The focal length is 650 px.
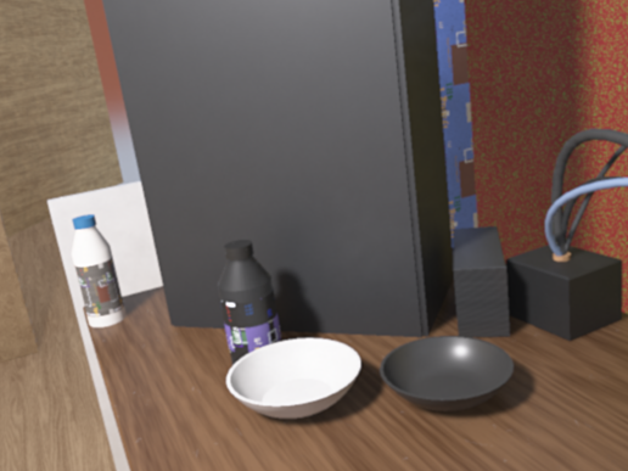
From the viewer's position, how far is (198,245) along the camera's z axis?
2.621ft

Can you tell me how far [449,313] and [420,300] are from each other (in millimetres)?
79

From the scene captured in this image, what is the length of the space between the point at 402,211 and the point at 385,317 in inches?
5.03

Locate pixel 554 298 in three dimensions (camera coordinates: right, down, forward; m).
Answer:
(0.250, 0.066, 0.682)

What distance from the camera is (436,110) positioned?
79.6 cm

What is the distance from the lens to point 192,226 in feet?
2.604

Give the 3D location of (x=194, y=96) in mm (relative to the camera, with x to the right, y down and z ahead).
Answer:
(-136, -157, 737)

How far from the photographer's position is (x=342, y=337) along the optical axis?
2.485ft

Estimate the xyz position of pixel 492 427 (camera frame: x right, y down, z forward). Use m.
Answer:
(0.151, 0.163, 0.555)

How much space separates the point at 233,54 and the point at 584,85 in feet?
1.764

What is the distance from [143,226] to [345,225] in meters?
0.718

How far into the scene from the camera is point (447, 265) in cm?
84.6

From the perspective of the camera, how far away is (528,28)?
1022 millimetres

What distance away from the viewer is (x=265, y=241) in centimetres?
76.4

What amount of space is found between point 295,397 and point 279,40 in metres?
0.365

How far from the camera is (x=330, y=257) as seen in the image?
0.740 m

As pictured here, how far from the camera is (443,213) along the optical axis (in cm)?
82.8

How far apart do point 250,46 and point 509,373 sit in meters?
0.419
